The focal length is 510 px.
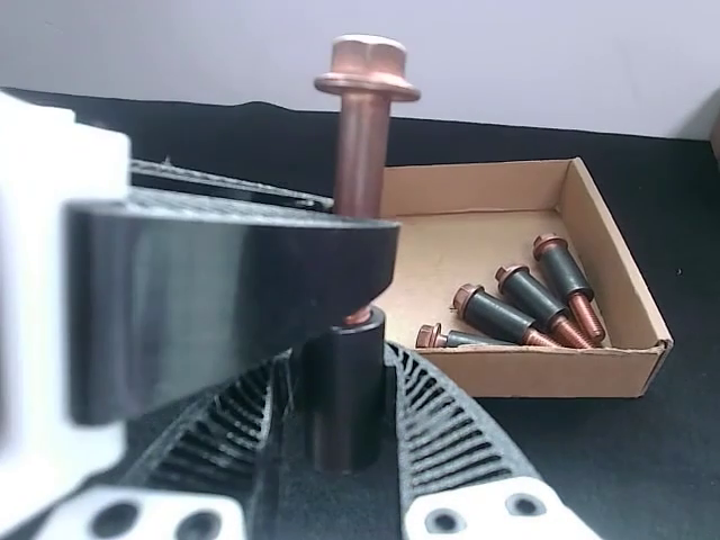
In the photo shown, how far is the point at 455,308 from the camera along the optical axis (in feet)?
0.990

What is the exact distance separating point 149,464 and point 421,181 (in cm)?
30.9

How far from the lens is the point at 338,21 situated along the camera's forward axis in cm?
43.7

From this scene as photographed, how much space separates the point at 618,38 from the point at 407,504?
40.9cm

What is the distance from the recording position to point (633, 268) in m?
0.258

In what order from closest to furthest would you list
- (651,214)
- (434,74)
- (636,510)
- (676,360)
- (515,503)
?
(515,503) → (636,510) → (676,360) → (651,214) → (434,74)

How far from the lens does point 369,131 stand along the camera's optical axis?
101mm

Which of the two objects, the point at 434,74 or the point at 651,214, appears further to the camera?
the point at 434,74

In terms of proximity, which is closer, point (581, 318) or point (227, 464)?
point (227, 464)

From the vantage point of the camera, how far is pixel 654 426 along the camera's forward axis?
0.242m

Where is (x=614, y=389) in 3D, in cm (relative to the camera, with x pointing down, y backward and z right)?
(6.1, -24.6, 12.5)

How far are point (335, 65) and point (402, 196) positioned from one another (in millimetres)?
281

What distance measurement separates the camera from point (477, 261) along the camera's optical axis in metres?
0.331

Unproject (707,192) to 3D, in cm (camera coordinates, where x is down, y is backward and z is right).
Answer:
(-5.1, -37.1, 25.6)

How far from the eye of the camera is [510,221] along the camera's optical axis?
1.168ft

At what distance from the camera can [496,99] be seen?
438mm

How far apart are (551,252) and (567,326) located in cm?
5.4

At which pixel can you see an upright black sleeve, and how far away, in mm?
(343, 408), 117 mm
